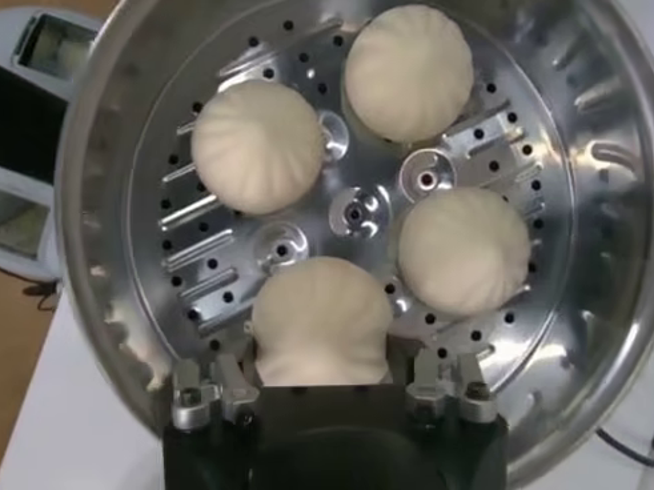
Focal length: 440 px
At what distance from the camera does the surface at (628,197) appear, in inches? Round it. Seen from the camera, the surface at (628,197) lies at a depth of 9 in.
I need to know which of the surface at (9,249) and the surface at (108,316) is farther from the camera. Of the surface at (9,249) and the surface at (108,316), the one farther from the camera is the surface at (9,249).
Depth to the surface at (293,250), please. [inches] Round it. By my estimate, the surface at (293,250) is 11 in from the camera.
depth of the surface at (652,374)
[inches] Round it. The surface at (652,374) lies at roughly 17 in from the camera.
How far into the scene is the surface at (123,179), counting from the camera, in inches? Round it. The surface at (123,179) has a depth from the camera of 10 in.
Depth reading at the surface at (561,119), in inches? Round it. Measured from the camera, the surface at (561,119) is 11 in away.
